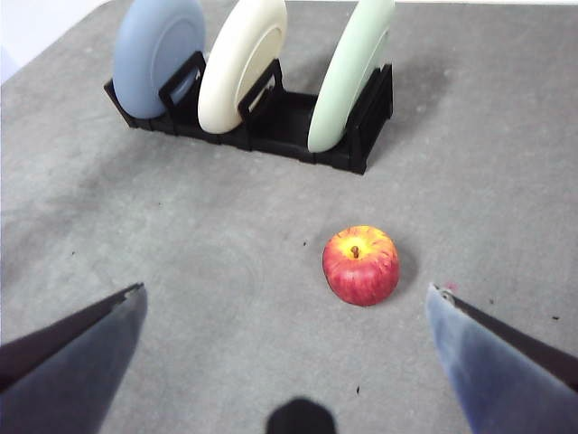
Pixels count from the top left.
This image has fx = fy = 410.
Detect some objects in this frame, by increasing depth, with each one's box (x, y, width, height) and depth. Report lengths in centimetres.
1. red apple: [322, 226, 77, 81]; 35.9 cm
2. cream plate: [198, 0, 89, 134]; 45.2 cm
3. blue plate: [113, 0, 92, 118]; 50.6 cm
4. black dish rack: [104, 52, 289, 123]; 58.9 cm

